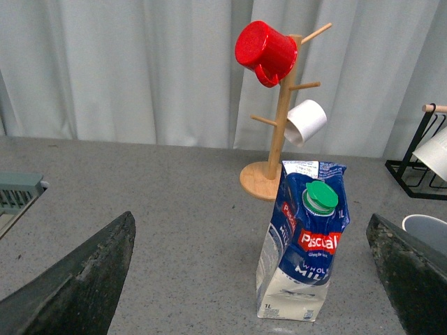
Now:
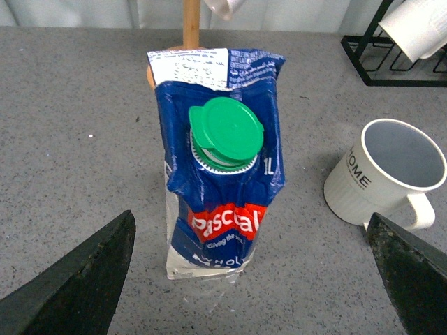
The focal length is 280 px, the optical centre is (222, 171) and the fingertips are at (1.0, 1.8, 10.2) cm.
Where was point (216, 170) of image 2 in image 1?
[315, 213]
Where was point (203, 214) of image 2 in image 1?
[309, 233]
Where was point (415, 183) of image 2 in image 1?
out of view
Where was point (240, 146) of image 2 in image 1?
[328, 201]
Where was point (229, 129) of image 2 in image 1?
[322, 193]
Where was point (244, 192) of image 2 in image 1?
[328, 227]
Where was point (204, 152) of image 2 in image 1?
[310, 203]
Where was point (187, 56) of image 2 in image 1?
[300, 165]
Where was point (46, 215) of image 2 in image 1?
[174, 261]
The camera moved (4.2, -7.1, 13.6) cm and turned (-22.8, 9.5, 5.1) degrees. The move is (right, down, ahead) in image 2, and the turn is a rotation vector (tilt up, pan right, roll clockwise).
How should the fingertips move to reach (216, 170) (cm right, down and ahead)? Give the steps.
In image 1: (315, 213)
Lens distortion: small
With the camera's turn undone = (315, 213) rotated by (22.8, -9.5, -5.1) degrees = (265, 94)
Disparity in y = 94 - 170 = -76 px
Pixels from centre = 94 - 171 = -77 px
Depth = (focal length * move down - pixels from centre * move ahead) / disparity = (280 * (-7.1) - (-77) * 13.6) / (-76) = (-1988 - (-1047.2)) / (-76) = -940.8 / (-76) = 12.4 cm
Right of the camera = (x - centre x) * depth / focal length = (216 - 222) * 12.4 / 280 = -0.3 cm
Down from the camera = (y - centre y) * depth / focal length = (170 - 171) * 12.4 / 280 = 0.0 cm
Offset = (right, down, depth) - fingertips = (-0.3, 0.0, 12.4) - (1.0, 1.8, 10.2) = (-1.3, -1.8, 2.2) cm
Between the fingers? no
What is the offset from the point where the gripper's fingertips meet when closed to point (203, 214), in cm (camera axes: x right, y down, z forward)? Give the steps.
In image 1: (309, 233)
Lens distortion: small
With the camera's turn undone = (309, 233) rotated by (22.8, -9.5, -5.1) degrees = (259, 114)
Disparity in y = 114 - 214 = -100 px
Pixels from centre = 114 - 171 = -57 px
Depth = (focal length * move down - pixels from centre * move ahead) / disparity = (280 * (-7.1) - (-57) * 13.6) / (-100) = (-1988 - (-775.2)) / (-100) = -1212.8 / (-100) = 12.1 cm
Right of the camera = (x - centre x) * depth / focal length = (203 - 222) * 12.1 / 280 = -0.8 cm
Down from the camera = (y - centre y) * depth / focal length = (214 - 171) * 12.1 / 280 = 1.9 cm
Offset = (right, down, depth) - fingertips = (-0.8, 1.9, 12.1) - (1.0, 1.8, 10.2) = (-1.8, 0.1, 1.9) cm
Between the fingers? no
